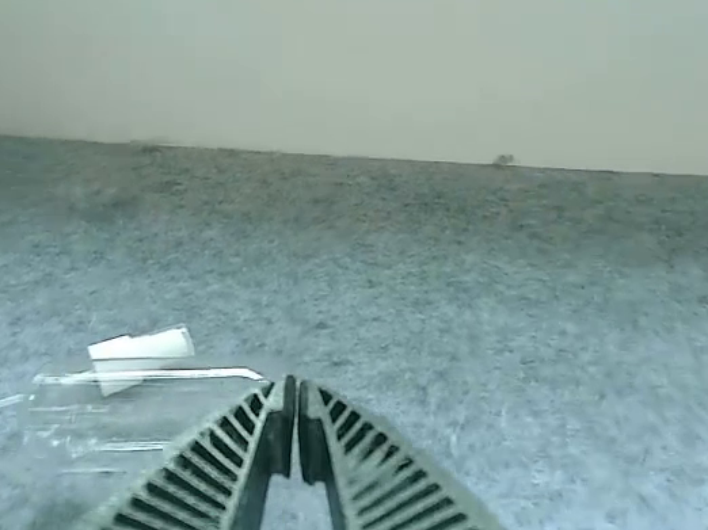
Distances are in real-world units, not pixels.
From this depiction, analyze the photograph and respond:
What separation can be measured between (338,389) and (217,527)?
178 millimetres

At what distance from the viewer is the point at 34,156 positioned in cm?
45.4

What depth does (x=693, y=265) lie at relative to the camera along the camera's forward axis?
329 millimetres

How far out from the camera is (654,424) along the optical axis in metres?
0.243

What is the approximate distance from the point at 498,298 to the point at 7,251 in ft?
0.911

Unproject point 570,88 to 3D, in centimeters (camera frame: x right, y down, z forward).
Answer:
(13.6, -11.1, 39.2)

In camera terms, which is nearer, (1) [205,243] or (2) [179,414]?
(2) [179,414]

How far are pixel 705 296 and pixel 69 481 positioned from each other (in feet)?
0.981

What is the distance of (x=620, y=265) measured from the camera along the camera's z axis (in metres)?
0.330

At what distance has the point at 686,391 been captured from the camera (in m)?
0.257

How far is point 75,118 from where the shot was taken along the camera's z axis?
1.547ft

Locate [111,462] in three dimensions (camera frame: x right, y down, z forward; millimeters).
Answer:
(-93, 76, 232)

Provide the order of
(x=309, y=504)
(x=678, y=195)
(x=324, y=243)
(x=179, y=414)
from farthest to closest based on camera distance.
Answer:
(x=678, y=195)
(x=324, y=243)
(x=179, y=414)
(x=309, y=504)

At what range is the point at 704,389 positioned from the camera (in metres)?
0.258

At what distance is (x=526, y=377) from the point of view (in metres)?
0.265

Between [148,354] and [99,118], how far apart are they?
0.913 feet

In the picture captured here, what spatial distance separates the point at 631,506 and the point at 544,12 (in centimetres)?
28.0

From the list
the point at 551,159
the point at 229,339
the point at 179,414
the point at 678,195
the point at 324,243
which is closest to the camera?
the point at 179,414

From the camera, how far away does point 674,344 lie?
0.280 m

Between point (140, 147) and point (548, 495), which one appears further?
point (140, 147)

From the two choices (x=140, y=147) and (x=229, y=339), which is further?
(x=140, y=147)

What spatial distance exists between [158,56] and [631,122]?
0.321 meters

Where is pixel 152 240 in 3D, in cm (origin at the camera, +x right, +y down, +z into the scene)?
(-11.9, -1.4, 35.8)
